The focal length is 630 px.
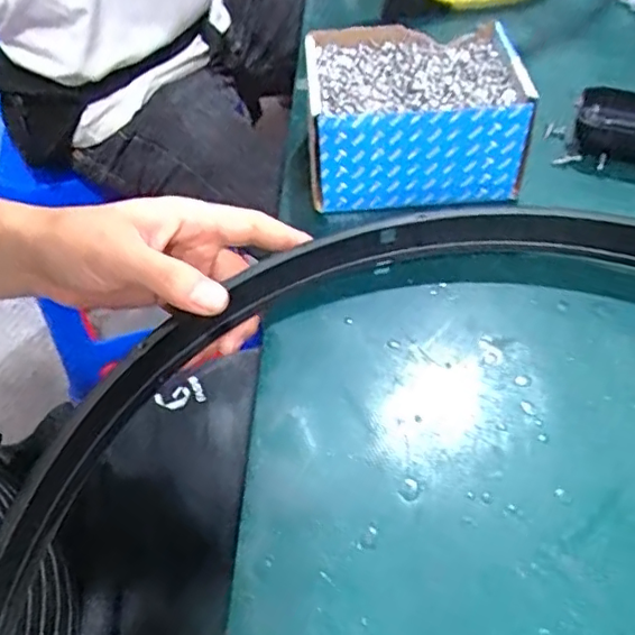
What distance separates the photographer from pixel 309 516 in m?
0.283

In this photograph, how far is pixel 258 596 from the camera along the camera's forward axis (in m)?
0.261

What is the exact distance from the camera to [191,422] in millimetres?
498

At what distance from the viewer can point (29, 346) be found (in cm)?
128.8

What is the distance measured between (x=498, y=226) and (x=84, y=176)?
605 millimetres

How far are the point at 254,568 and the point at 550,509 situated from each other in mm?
132

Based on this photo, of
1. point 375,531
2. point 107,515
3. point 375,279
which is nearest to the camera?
point 375,531

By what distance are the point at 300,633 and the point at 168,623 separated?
0.171 meters

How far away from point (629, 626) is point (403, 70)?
0.334 metres

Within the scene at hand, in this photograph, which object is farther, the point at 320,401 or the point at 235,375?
the point at 235,375

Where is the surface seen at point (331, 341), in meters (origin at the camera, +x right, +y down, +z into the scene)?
(0.008, 0.013, 0.345)

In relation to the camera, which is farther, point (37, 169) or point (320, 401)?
point (37, 169)

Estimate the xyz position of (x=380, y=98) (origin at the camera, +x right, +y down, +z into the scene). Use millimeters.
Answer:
(39, -135, 388)

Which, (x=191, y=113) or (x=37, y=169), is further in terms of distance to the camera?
(x=37, y=169)

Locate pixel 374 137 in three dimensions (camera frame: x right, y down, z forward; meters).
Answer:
(0.033, -0.105, 0.368)

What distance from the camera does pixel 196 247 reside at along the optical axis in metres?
0.359

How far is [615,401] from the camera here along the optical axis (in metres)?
0.310

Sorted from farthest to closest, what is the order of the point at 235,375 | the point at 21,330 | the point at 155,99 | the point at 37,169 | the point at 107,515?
the point at 21,330
the point at 37,169
the point at 155,99
the point at 235,375
the point at 107,515

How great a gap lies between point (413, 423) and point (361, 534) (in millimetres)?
60

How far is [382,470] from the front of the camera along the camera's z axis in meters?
0.297

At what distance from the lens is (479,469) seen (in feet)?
0.963

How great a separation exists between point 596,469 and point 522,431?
0.118 ft

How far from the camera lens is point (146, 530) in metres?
0.419
